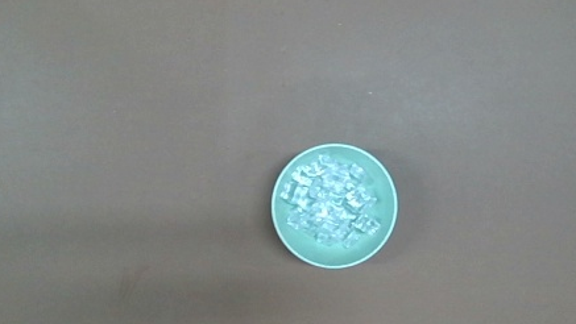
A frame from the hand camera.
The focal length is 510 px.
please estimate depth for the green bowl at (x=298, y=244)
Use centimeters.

Approximately 56.8 centimetres

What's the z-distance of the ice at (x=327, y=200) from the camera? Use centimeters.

Approximately 57.4 centimetres

